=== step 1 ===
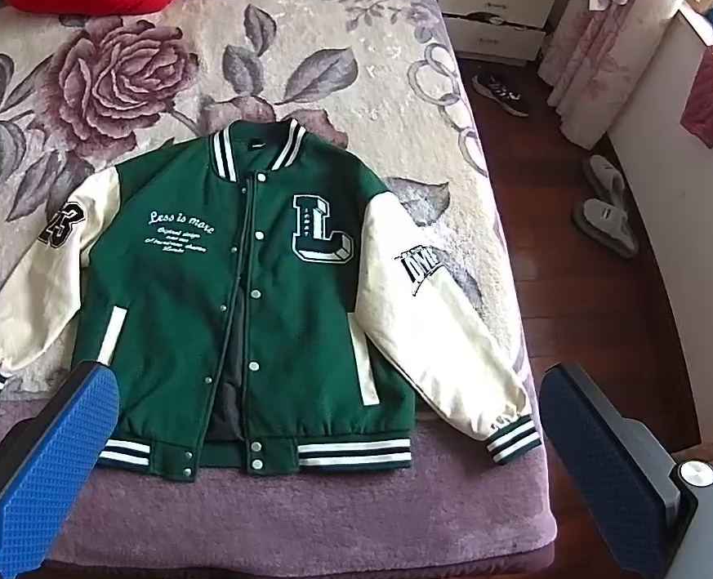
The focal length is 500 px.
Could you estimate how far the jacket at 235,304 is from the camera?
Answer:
Approx. 88.9 cm
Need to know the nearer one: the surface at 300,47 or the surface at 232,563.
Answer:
The surface at 232,563
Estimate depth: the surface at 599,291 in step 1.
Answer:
Approx. 150.6 cm
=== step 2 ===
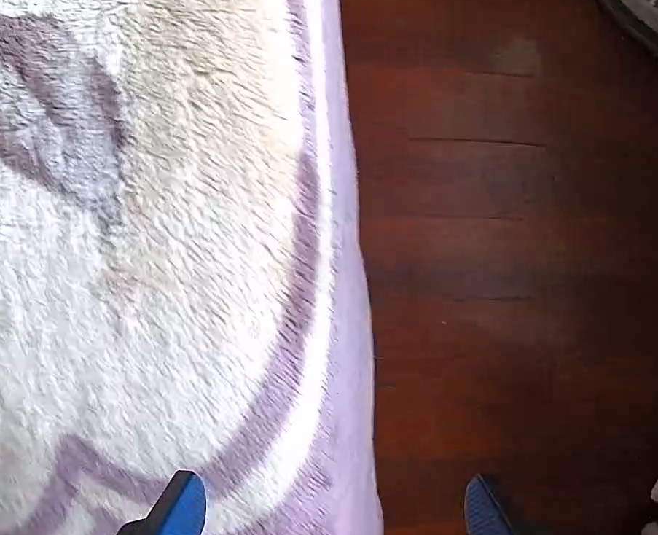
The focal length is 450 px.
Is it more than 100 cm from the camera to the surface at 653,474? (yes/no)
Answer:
No
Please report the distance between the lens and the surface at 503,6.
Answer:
Approx. 53.6 cm
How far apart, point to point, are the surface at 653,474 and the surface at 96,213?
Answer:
Approx. 77.1 cm
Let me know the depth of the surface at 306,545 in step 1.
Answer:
Approx. 73.0 cm
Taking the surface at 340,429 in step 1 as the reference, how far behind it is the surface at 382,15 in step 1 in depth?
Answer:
Approx. 42.9 cm
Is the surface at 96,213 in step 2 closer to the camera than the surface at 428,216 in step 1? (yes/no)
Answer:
Yes
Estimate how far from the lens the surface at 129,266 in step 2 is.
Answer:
Approx. 16.0 cm
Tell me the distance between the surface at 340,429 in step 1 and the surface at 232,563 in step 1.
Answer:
Approx. 28.5 cm
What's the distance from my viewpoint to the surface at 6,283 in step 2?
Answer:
Approx. 16.0 cm
